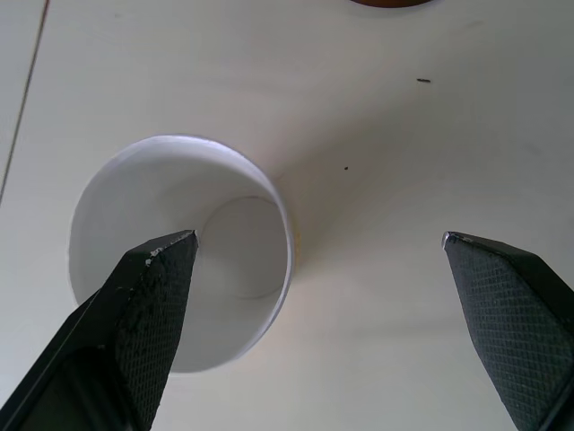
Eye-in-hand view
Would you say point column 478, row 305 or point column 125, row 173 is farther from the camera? point column 125, row 173
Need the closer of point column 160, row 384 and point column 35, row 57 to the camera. point column 160, row 384
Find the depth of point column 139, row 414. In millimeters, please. 65 mm
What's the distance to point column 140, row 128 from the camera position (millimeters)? 200 mm
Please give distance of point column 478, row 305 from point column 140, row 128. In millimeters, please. 188 mm
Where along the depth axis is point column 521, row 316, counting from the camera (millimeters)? 68 mm
